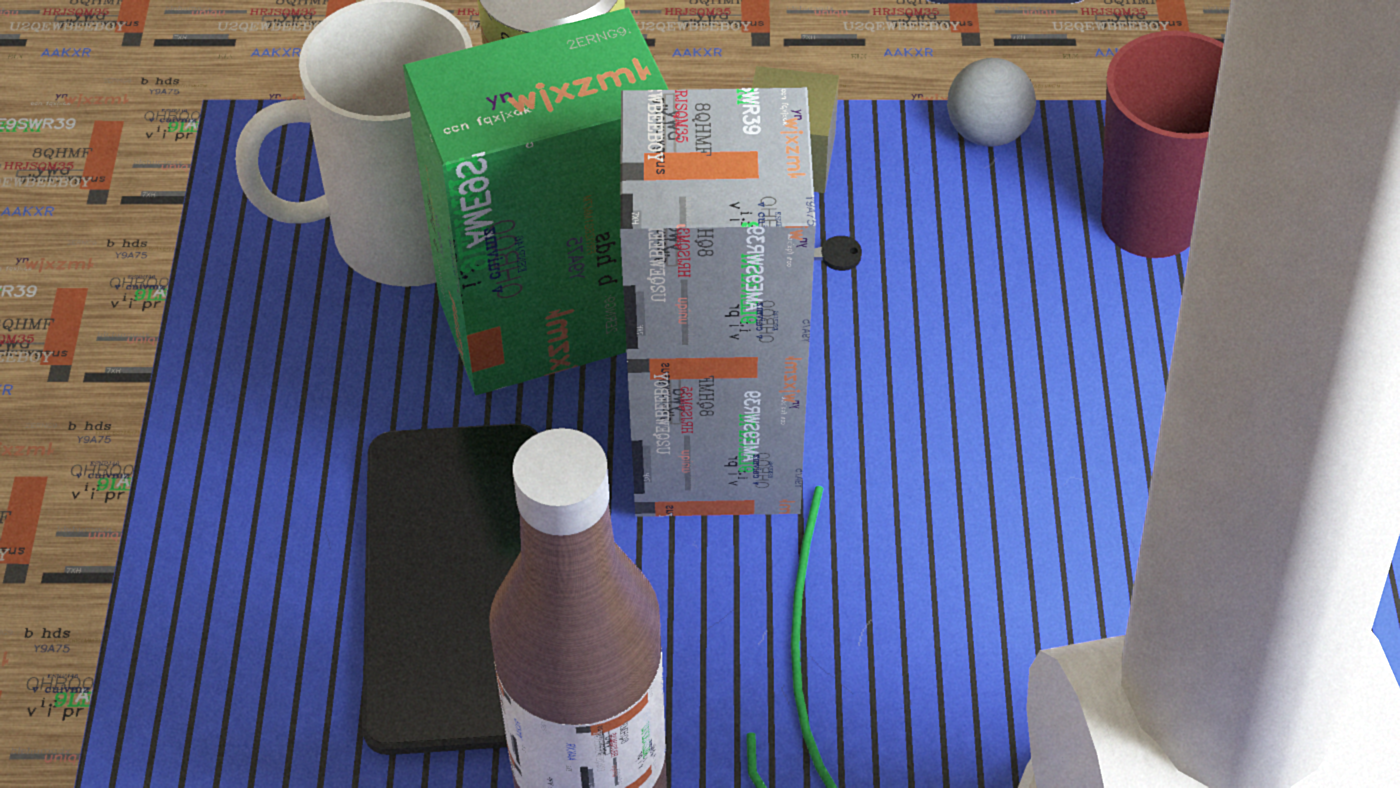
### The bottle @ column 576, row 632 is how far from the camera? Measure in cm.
76.9

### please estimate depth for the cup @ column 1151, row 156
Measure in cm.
101.3

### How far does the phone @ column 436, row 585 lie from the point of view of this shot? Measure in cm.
96.2

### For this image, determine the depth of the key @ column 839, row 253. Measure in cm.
107.6

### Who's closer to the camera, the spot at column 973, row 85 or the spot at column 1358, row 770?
spot at column 1358, row 770

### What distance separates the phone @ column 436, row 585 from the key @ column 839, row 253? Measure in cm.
25.7

